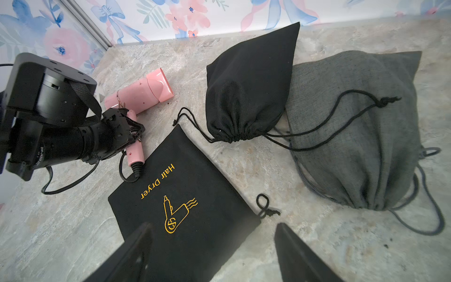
Taken left-right from the claw, the stuffed black drawstring pouch seen at (249, 90) is located 2.1 inches to the right.
The remaining forward travel before the fingers are even with the stuffed grey pouch seen at (354, 126) is 5.7 inches.
To be in line with the pink hair dryer, the fingertips should slide 6.9 inches to the left.
For the fingertips to be even with the pink hair dryer, the arm must advance 12.7 inches.
To grasp the stuffed grey pouch seen at (354, 126), the jaws have to slide right.
The approach-axis offset between the TCP and the stuffed black drawstring pouch seen at (249, 90) is 8.3 inches.
